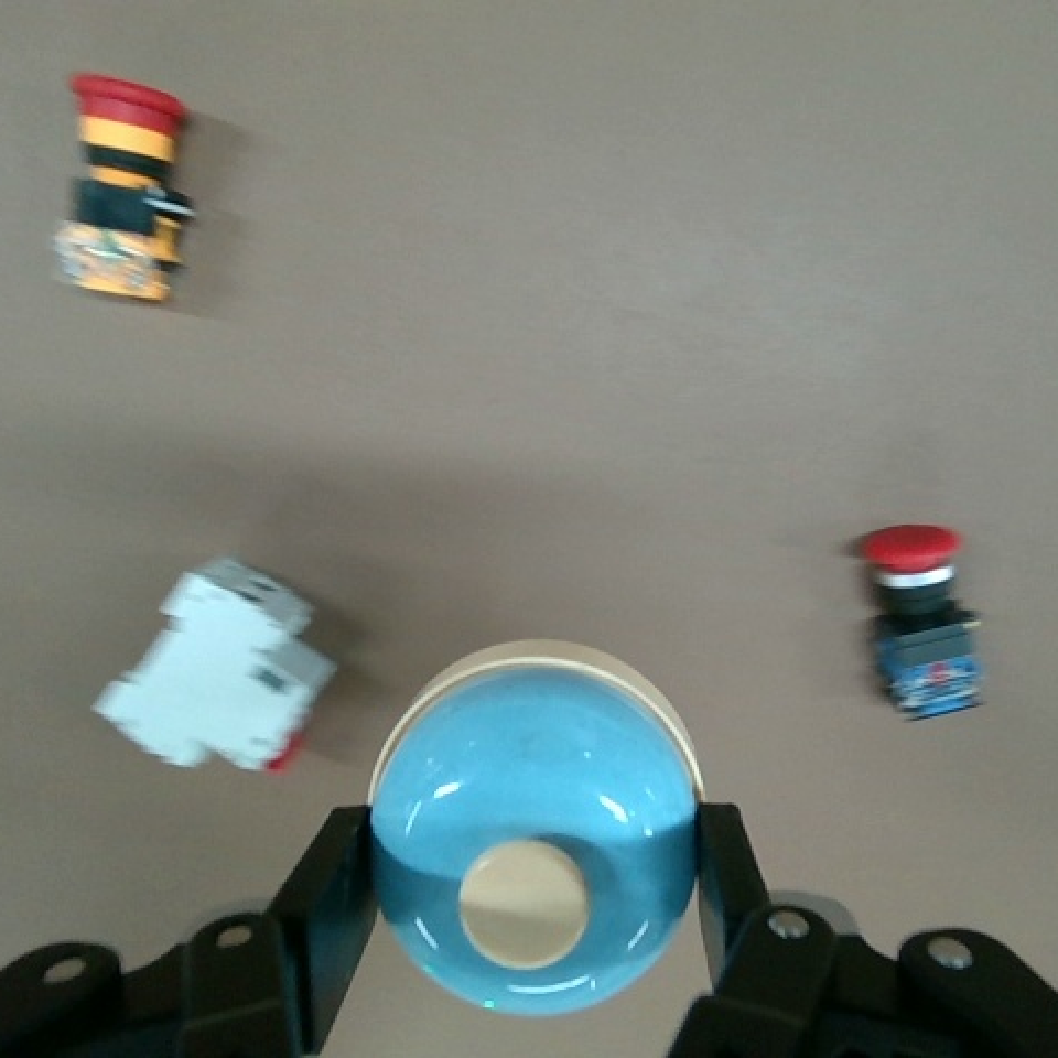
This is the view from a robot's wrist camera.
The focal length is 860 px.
Input: how wide is the blue bell, more than 5 inches? (Y/N)
Output: N.
